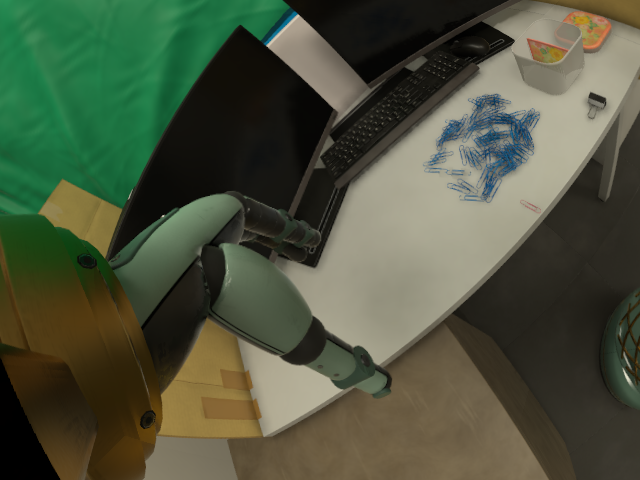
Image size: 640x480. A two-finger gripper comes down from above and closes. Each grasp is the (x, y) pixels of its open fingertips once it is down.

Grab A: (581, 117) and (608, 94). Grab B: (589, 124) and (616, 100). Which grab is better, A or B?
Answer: A

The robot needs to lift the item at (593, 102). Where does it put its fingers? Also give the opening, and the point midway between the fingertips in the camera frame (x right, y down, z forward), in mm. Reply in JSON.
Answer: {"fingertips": [[583, 96], [608, 113]], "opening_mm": 59, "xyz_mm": [462, -227, 286]}

